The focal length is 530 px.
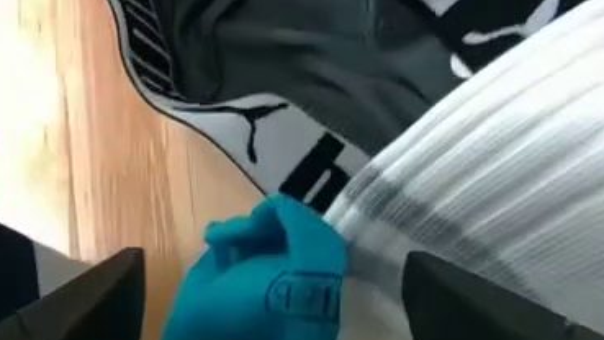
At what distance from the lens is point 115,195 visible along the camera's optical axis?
0.624 feet

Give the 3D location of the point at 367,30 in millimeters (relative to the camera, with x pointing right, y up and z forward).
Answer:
(17, 38, 150)

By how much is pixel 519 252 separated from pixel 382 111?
5.4 centimetres

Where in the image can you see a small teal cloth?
(259, 327)

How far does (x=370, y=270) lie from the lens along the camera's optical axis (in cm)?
12.9

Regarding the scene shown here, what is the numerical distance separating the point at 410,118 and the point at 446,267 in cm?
5.7

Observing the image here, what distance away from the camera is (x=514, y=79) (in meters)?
0.11

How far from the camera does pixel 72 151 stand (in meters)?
0.20

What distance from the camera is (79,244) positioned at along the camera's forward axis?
0.19 metres

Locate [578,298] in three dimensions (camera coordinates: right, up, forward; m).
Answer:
(0.055, -0.026, 0.113)

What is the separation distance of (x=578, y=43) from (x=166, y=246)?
129 millimetres

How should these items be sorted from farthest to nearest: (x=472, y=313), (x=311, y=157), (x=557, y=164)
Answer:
(x=311, y=157) → (x=557, y=164) → (x=472, y=313)

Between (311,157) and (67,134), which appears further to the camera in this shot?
(67,134)

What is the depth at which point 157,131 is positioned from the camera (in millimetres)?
190

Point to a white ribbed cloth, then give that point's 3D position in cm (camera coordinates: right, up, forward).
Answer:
[554, 154], at (4.9, 0.3, 11.1)

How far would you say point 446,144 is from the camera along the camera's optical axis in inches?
4.84

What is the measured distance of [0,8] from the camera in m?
0.25

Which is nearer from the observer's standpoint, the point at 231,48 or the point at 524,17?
the point at 524,17

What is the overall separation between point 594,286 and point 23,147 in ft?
0.69
